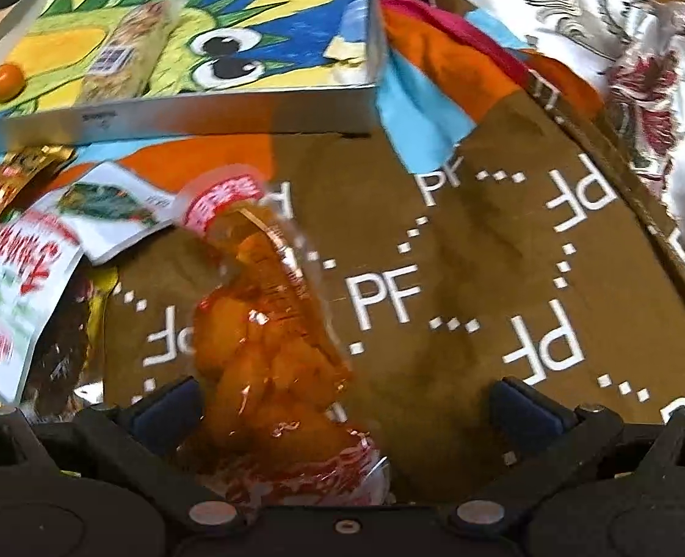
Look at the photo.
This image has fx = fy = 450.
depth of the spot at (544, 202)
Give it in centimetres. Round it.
18 cm.
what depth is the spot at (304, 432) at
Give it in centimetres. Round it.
13 cm.
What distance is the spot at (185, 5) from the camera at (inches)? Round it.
13 in.
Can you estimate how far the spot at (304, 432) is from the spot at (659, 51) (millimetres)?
263 mm.
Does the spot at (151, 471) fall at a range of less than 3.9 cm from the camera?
No.
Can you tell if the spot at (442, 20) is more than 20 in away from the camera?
No.
